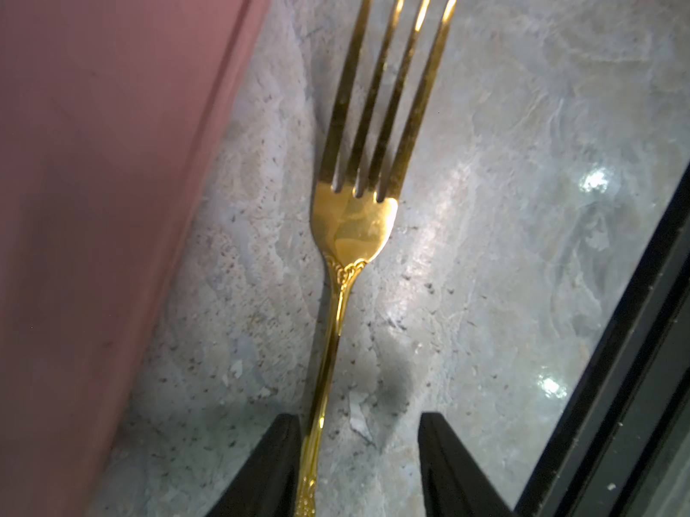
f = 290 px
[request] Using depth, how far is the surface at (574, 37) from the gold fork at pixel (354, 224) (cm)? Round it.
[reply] 10 cm.
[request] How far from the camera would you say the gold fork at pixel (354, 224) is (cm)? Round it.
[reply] 10 cm.
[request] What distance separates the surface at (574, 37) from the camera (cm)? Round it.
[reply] 10 cm.
